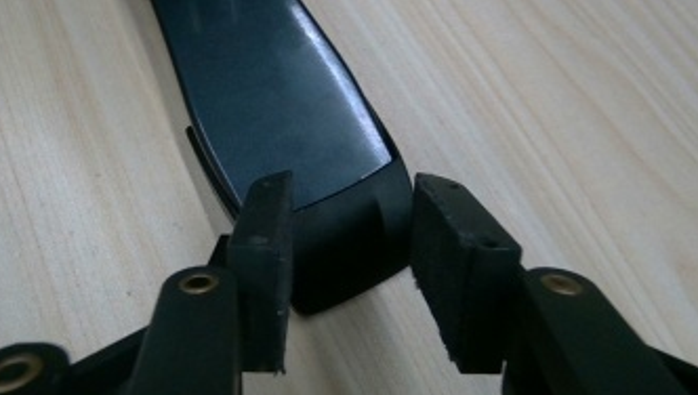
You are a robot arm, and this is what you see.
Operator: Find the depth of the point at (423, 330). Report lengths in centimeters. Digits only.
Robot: 12.6
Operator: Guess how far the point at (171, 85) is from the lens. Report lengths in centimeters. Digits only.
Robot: 13.6
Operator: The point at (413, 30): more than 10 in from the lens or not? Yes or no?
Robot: no
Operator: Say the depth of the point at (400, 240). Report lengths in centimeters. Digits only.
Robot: 12.3
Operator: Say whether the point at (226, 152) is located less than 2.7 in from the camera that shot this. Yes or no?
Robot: no
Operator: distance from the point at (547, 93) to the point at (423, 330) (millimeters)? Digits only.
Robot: 89
